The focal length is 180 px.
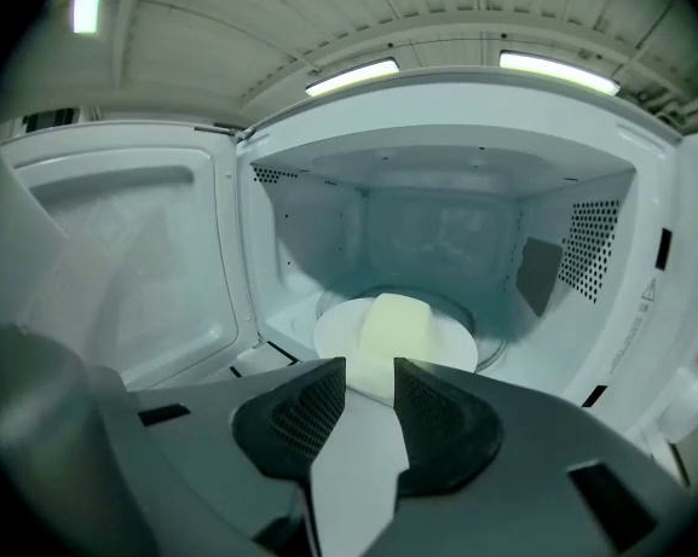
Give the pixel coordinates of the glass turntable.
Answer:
(494, 347)

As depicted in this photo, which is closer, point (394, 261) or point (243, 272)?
point (243, 272)

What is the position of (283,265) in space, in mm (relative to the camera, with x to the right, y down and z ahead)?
(-85, -17, 233)

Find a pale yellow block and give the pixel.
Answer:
[397, 323]

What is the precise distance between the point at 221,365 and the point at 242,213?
17.0cm

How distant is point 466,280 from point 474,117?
0.984 ft

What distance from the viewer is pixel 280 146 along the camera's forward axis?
120 millimetres

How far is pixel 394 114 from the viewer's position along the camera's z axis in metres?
0.074

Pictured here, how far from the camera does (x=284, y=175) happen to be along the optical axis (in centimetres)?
18.0

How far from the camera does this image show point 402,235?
13.69 inches

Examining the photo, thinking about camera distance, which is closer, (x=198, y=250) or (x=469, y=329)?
(x=198, y=250)

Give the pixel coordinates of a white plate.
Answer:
(446,340)

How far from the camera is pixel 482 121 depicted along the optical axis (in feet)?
0.178

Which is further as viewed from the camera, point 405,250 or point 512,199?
point 405,250

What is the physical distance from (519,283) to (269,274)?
317 millimetres

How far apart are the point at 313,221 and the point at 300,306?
0.125 metres

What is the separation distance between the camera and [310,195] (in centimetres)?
23.1

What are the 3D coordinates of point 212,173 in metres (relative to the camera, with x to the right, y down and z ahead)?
(-0.123, -0.091, 0.129)

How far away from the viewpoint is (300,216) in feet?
0.778

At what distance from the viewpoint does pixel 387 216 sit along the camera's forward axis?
353mm
